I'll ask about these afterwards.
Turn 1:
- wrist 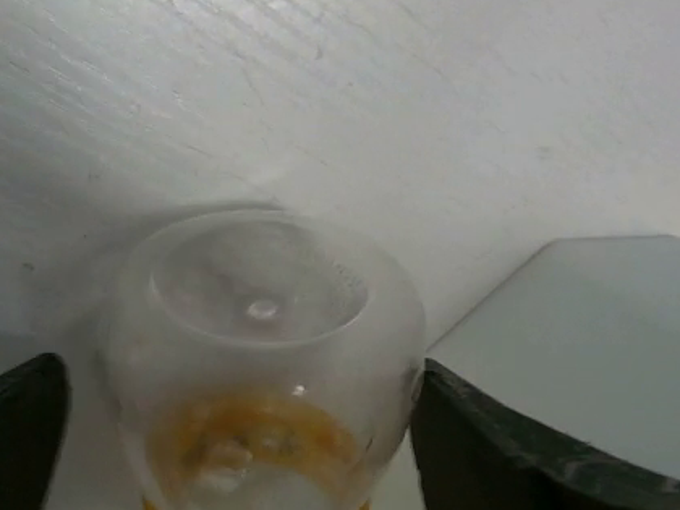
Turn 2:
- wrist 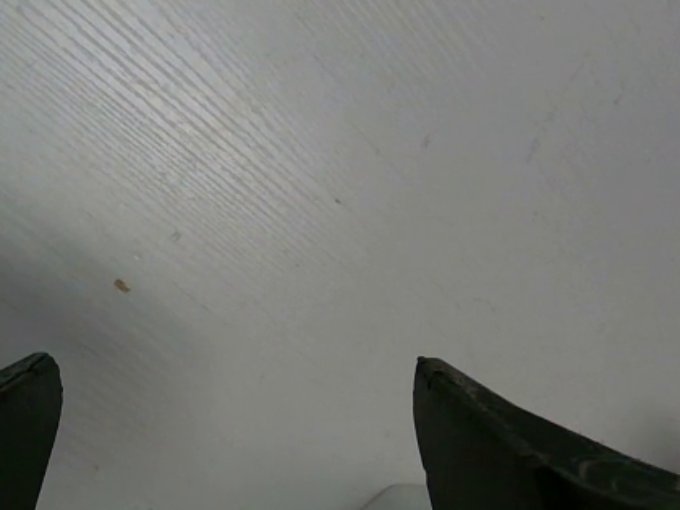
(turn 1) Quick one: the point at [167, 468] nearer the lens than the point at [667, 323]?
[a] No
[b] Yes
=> b
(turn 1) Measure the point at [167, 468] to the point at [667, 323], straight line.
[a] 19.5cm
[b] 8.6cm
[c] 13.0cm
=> c
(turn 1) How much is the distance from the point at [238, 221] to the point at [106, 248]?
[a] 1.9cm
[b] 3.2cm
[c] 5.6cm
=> b
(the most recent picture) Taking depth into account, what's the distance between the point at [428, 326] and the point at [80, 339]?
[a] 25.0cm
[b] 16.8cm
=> b
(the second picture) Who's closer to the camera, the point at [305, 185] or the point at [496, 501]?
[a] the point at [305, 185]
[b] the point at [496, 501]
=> b
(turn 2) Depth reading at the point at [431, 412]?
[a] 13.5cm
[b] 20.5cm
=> a
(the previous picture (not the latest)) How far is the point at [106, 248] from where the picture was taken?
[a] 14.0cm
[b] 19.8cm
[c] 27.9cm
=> a
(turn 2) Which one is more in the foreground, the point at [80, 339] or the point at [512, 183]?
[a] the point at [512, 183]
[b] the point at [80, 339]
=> b
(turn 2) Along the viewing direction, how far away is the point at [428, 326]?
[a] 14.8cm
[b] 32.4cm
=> b
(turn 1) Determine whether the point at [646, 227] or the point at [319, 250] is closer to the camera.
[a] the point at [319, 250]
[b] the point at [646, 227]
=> a
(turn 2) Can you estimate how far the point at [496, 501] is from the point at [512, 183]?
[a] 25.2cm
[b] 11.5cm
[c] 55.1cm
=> a
